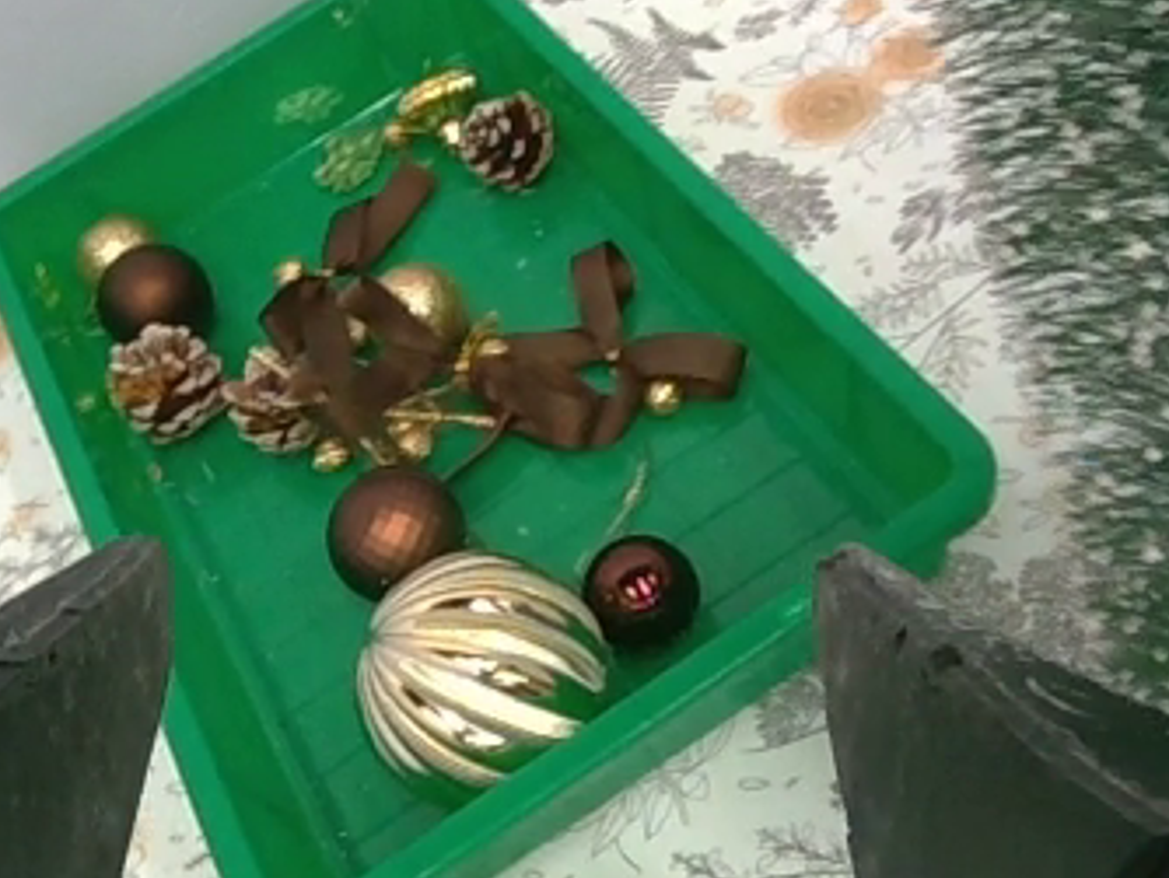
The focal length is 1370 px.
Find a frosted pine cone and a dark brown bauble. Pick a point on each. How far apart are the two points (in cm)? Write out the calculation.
Frosted pine cone: at (166, 379), depth ~ 52.6 cm
Dark brown bauble: at (400, 519), depth ~ 45.2 cm
Gap in the image plane ~ 10.7 cm
Depth gap = 52.6 - 45.2 = 7.4 cm
Straight-line distance = sqrt(gap in the image plane**2 + depth gap**2) = sqrt(10.7**2 + 7.4**2) = 13.0 cm
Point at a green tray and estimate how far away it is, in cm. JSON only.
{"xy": [834, 449], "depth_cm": 46.0}
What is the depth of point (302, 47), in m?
0.604
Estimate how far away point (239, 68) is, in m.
0.597
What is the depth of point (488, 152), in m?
0.560
